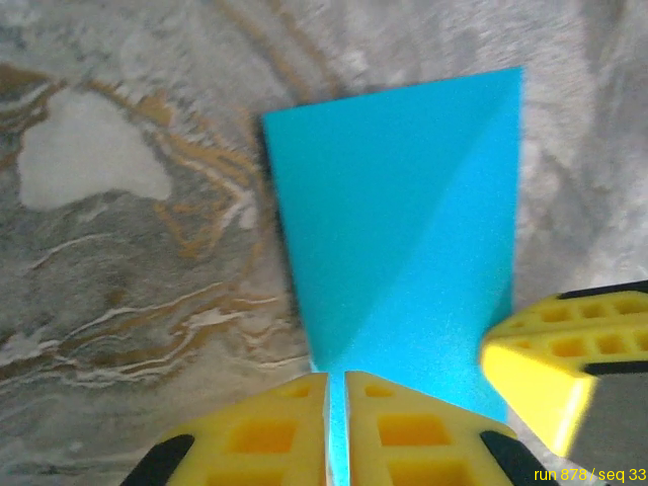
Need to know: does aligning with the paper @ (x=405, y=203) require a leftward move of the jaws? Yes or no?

No

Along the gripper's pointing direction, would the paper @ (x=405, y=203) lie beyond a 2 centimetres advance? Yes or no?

Yes

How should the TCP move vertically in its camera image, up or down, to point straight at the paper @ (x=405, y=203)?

Up

